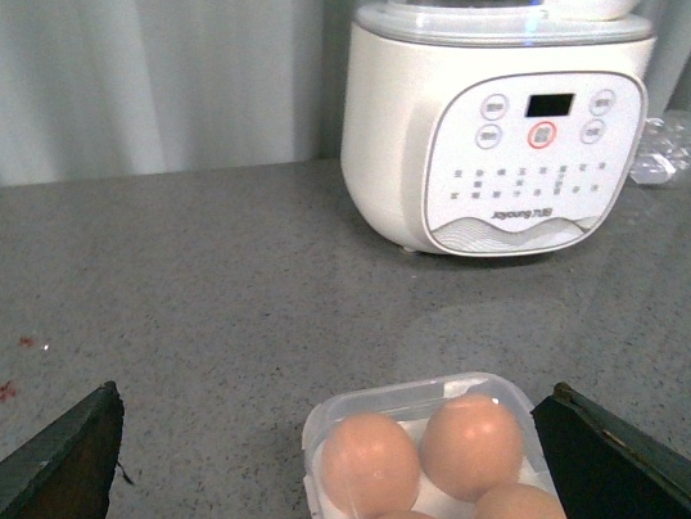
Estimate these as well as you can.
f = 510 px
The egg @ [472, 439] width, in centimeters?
The egg @ [472, 439]: about 4.2 cm.
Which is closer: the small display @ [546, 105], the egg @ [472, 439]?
It's the egg.
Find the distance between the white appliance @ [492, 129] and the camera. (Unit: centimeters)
Around 34.1 cm.
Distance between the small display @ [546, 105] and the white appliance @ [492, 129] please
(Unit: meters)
My estimate is 0.036 m.
